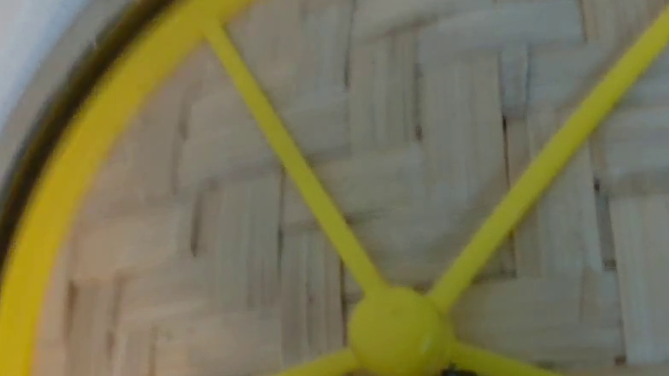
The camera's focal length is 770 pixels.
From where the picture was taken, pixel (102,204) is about 16.7 cm away.
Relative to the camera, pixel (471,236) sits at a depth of 12.8 cm.
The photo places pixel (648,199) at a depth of 12.2 cm.
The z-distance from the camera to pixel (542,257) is 12.3 cm.
